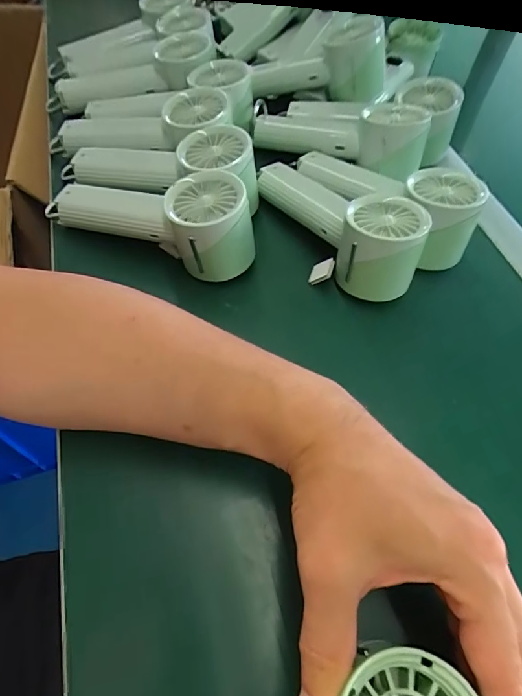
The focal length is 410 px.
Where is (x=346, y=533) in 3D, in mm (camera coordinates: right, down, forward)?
(36, 78, 174)

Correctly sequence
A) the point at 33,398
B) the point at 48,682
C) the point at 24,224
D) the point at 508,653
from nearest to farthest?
the point at 508,653 → the point at 33,398 → the point at 48,682 → the point at 24,224

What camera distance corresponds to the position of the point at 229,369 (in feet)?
0.693

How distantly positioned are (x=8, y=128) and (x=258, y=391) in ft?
2.491

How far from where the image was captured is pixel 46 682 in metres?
0.328

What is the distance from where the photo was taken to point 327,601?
0.551ft

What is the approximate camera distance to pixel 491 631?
158mm

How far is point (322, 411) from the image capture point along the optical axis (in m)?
0.201

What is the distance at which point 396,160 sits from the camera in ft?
1.229

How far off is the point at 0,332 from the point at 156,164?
0.210 metres

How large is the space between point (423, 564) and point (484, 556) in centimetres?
2.3

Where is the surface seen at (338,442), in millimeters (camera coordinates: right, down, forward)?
(36, 44, 191)

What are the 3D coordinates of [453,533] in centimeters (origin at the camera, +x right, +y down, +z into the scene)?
(7.6, 7.3, 16.4)

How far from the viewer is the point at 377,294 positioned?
32.6 cm

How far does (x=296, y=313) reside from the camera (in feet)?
1.158

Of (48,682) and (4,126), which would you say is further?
(4,126)

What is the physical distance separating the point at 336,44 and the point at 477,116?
75.6cm

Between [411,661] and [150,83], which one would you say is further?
[150,83]

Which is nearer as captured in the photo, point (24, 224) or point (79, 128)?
point (79, 128)

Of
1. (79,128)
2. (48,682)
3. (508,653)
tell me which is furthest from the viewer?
(79,128)

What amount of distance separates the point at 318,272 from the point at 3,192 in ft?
1.083

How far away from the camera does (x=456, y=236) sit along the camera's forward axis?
333mm

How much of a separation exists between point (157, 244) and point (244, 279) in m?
0.077
